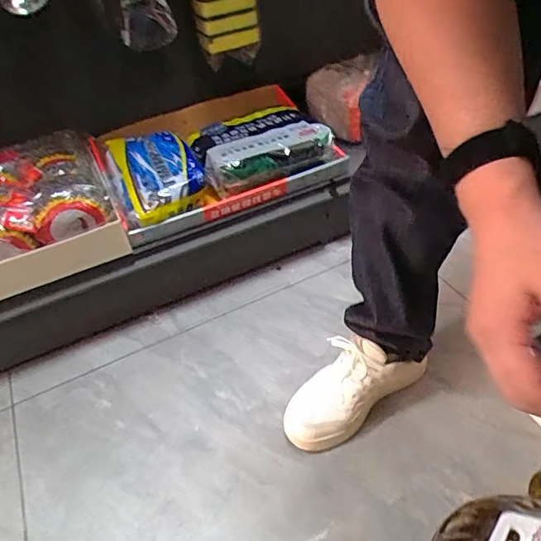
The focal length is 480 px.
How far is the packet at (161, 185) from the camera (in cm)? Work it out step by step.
Edges: (140, 135), (168, 219)
True span ≈ 16.2 cm
Apparent span = √((168 − 140)² + (219 − 135)²) = 89 px
Depth = focal length × true span / apparent span = 480 × 16.2 / 89 = 87.4 cm
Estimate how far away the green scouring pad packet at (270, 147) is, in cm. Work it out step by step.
Edges: (204, 171), (329, 128)
True span ≈ 25.2 cm
Apparent span = √((329 − 204)² + (171 − 128)²) = 132 px
Depth = focal length × true span / apparent span = 480 × 25.2 / 132 = 91.6 cm
